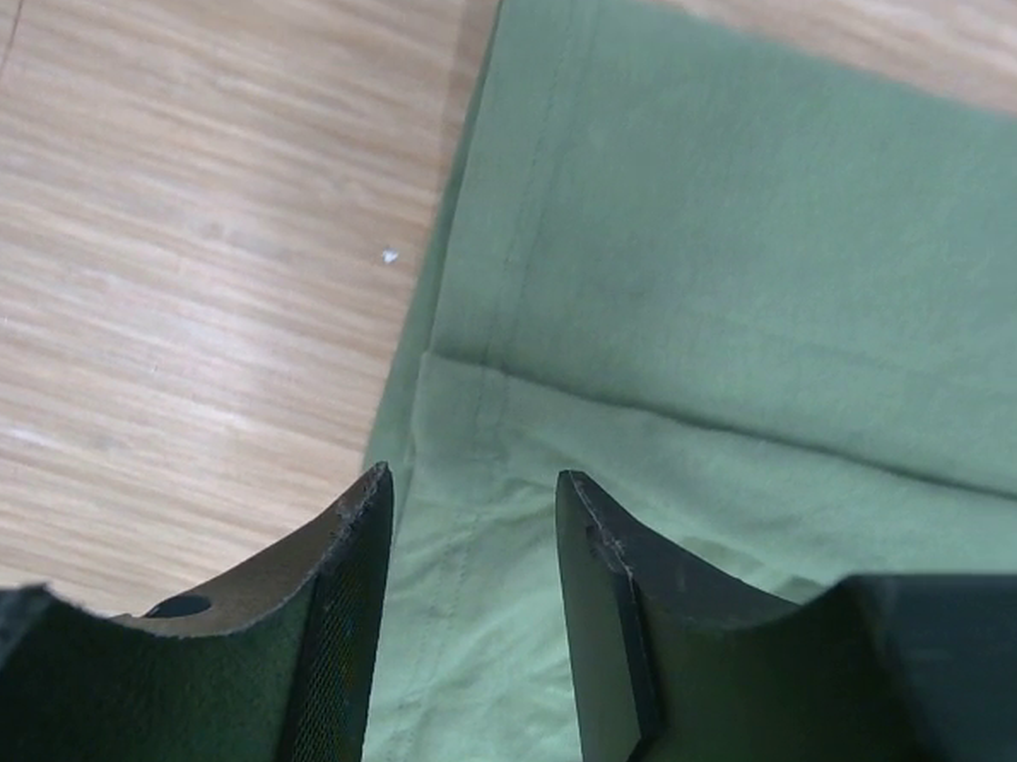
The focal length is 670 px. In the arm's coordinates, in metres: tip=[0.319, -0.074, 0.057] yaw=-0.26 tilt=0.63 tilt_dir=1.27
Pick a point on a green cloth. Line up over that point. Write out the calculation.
Green cloth: pixel (728, 282)
Spot straight below the gripper: (475, 426)
Error right in the image ≈ 0.070 m
Error up in the image ≈ 0.041 m
Image right, in the arm's axes = (cos(yaw), sin(yaw)) = (cos(-0.26), sin(-0.26)) = (0.966, -0.257)
Image up, in the arm's axes = (-sin(yaw), cos(yaw)) = (0.257, 0.966)
Move = error right × image right + error up × image up = 0.070 × (0.966, -0.257) + 0.041 × (0.257, 0.966) = (0.078, 0.022) m
Target = tip + move = (0.319, -0.074) + (0.078, 0.022) = (0.397, -0.052) m
Length of the move = √(0.078² + 0.022²) = 0.081 m
Lined up before moving (within 0.02 m)? 0.081 ≥ 0.02, so no
